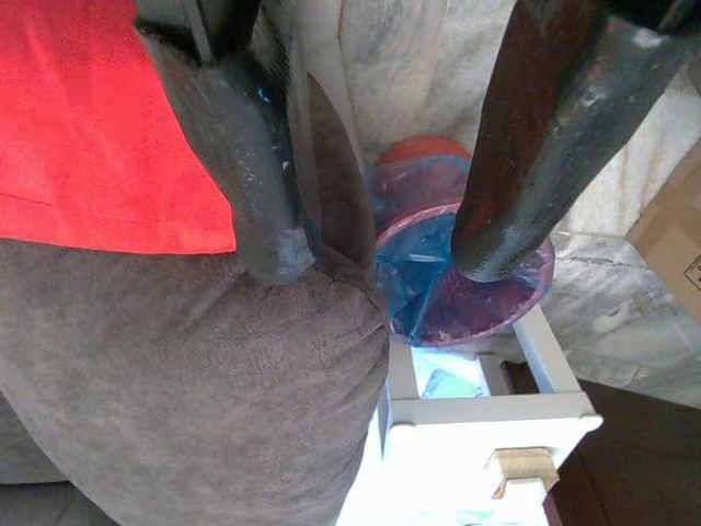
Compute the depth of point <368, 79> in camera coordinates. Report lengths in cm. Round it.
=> Looks like 67 centimetres.
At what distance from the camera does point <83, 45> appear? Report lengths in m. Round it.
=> Estimated at 0.17 metres.
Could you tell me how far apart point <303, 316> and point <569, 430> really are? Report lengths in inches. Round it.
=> Estimated: 27 inches.
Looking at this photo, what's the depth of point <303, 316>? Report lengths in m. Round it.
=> 0.21 metres from the camera.
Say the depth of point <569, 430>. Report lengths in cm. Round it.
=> Approximately 72 centimetres.
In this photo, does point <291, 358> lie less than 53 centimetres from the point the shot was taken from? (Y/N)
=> Y.
